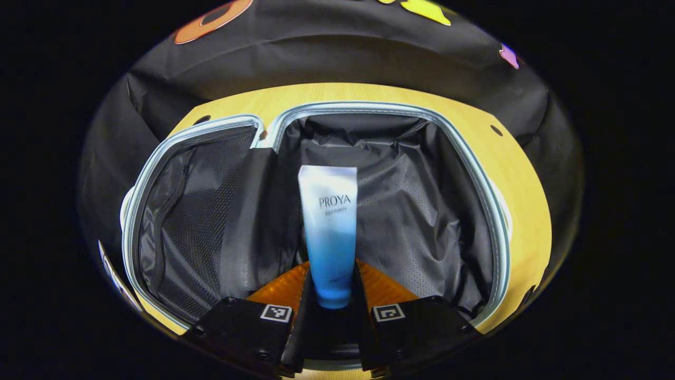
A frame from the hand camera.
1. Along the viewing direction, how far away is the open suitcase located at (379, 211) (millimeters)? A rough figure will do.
188
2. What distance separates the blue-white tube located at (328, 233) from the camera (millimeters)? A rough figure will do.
89
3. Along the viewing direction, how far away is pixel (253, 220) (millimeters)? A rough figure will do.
110
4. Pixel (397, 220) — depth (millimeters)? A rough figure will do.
182
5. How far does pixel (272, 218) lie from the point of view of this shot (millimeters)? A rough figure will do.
129
